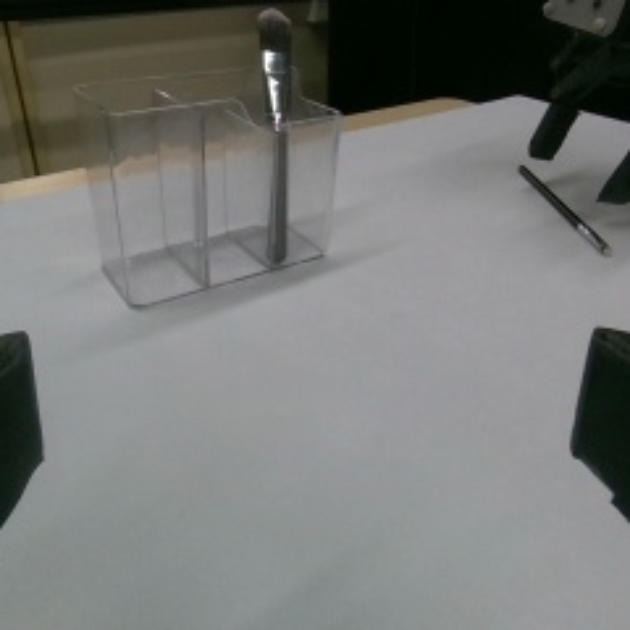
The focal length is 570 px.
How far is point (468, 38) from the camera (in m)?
1.326
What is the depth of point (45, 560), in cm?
18.1
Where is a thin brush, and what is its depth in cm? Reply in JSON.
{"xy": [274, 27], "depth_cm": 31.8}
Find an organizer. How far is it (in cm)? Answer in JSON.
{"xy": [182, 137], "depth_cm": 26.0}
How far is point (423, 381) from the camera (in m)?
0.253
